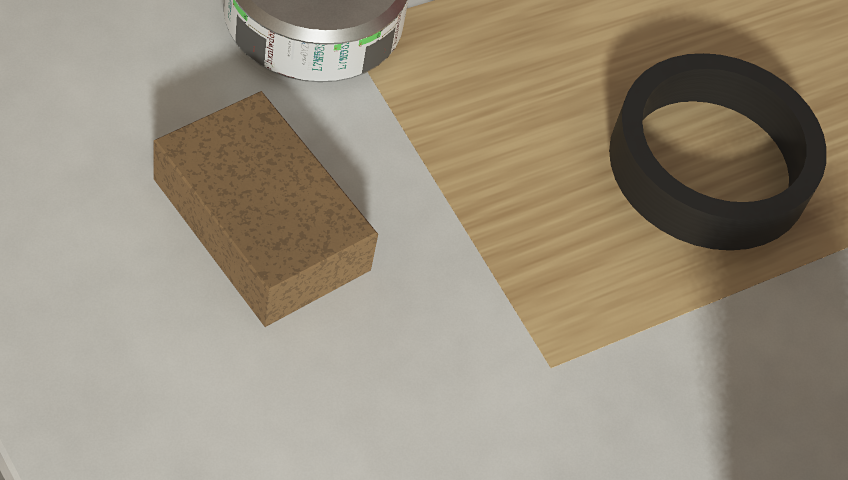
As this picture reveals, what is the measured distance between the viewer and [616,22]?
2.492ft

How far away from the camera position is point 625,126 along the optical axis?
69.1 centimetres

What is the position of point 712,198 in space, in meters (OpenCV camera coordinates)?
(0.126, -0.018, 0.675)

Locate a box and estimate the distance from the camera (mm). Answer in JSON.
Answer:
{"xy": [263, 207], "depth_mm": 633}

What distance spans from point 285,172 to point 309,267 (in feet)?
0.157

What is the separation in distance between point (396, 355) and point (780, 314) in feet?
0.565

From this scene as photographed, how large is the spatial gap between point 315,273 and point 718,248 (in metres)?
0.186

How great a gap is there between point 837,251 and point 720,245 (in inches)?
2.22

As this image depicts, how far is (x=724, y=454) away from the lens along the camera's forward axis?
632 millimetres

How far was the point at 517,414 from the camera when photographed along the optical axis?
0.629 meters

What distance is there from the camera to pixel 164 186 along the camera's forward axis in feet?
2.166

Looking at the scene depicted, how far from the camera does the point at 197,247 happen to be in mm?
653

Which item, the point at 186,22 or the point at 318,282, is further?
the point at 186,22

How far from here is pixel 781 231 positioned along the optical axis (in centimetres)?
69.3

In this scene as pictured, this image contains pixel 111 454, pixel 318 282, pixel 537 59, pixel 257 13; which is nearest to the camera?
pixel 111 454

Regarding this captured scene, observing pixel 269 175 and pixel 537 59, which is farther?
pixel 537 59

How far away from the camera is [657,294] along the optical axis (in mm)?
671

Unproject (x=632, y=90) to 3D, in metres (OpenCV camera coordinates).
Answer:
(0.095, -0.068, 0.704)
